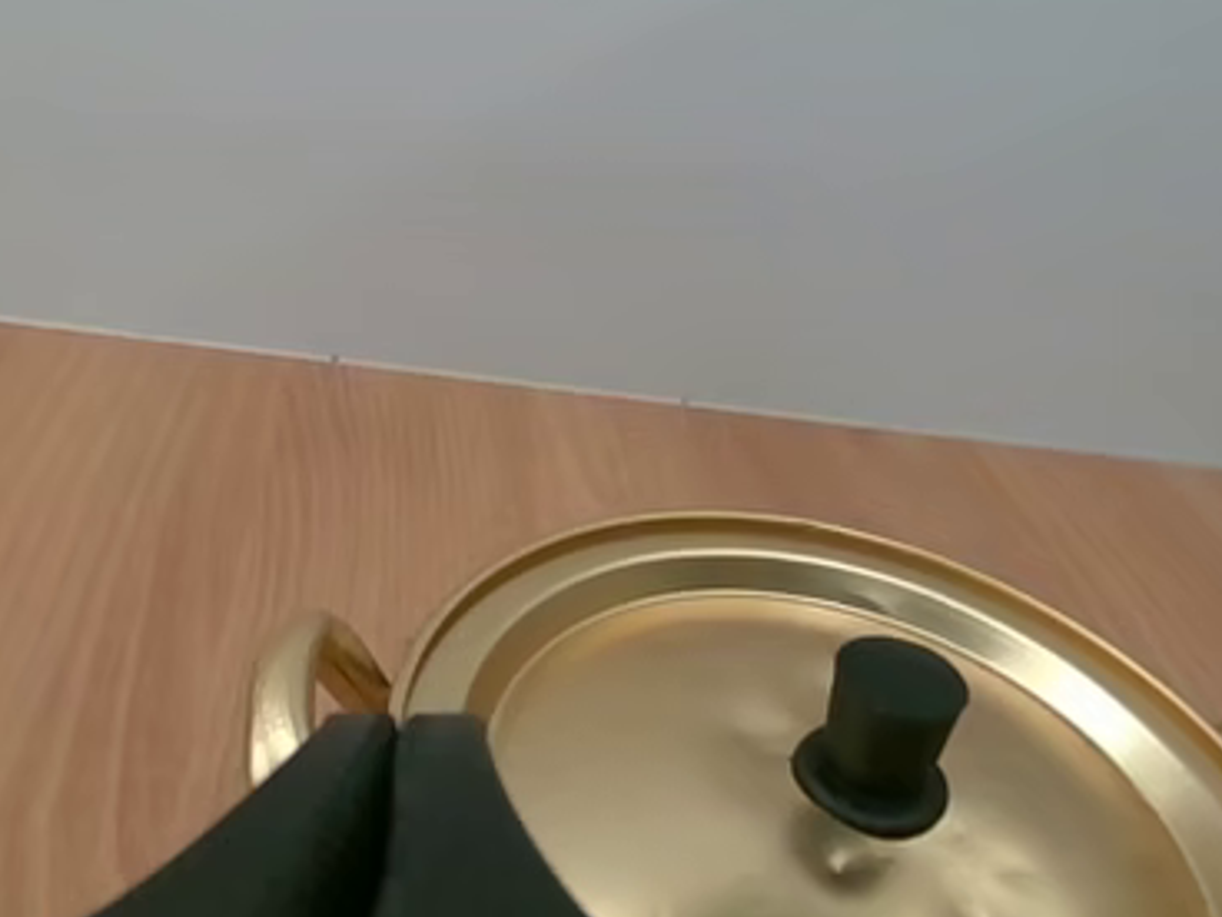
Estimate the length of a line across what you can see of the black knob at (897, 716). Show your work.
Physical size ≈ 3.3 cm
Endpoints: (850, 825), (927, 649)
Size in pixels = sqrt((927 - 850)^2 + (825 - 649)^2) = 192 px
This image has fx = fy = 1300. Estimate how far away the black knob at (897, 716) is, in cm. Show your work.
Depth = focal length * physical size / size in pixels = 1300 * 3.3 / 192 = 22.3 cm
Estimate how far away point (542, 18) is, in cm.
43.4
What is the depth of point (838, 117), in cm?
45.8
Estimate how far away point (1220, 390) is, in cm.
52.7
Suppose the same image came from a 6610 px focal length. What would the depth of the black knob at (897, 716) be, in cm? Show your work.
Depth = focal length * physical size / size in pixels = 6610 * 3.3 / 192 = 113.6 cm
